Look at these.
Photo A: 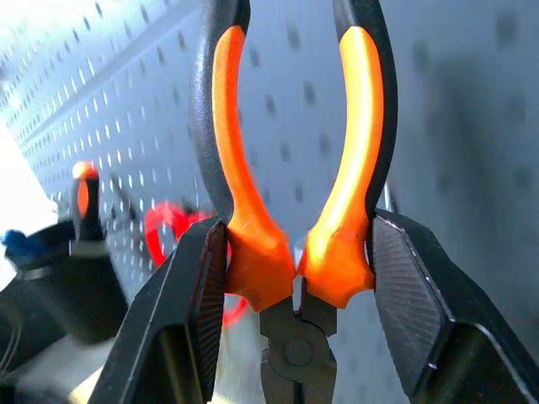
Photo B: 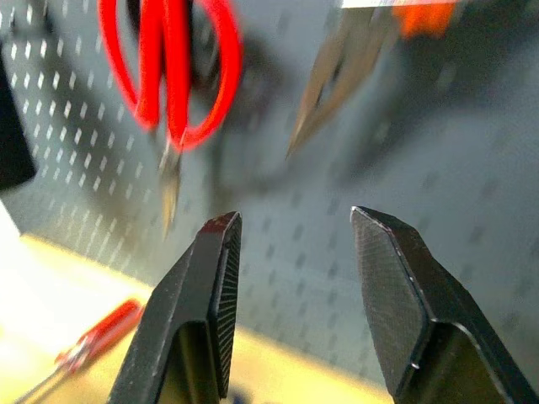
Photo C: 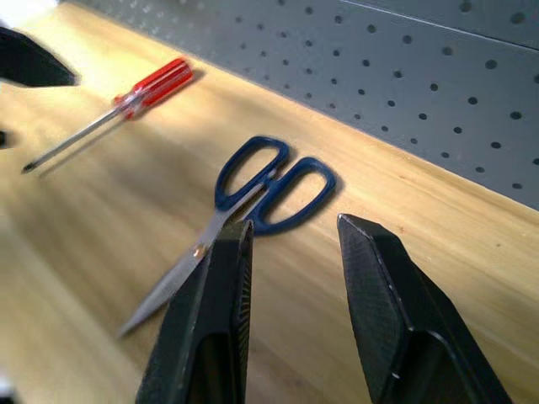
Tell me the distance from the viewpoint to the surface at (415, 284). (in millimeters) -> approx. 66 mm
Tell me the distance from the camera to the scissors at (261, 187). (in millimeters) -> approx. 253 mm
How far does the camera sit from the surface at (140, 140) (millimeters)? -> approx. 305 mm
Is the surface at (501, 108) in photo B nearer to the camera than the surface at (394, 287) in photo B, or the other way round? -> the surface at (394, 287) in photo B
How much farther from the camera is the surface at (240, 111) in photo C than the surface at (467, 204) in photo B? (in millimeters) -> 149 mm
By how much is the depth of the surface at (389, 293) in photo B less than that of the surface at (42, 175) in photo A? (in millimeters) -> 432 mm
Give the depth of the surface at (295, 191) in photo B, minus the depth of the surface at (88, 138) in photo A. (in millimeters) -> -119 mm
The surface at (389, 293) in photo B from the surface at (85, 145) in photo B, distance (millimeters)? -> approx. 276 mm
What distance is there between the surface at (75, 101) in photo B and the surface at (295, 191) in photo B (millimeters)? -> approx. 181 mm
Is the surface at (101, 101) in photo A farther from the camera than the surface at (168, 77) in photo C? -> nope
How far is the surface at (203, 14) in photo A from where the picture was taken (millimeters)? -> approx. 79 mm
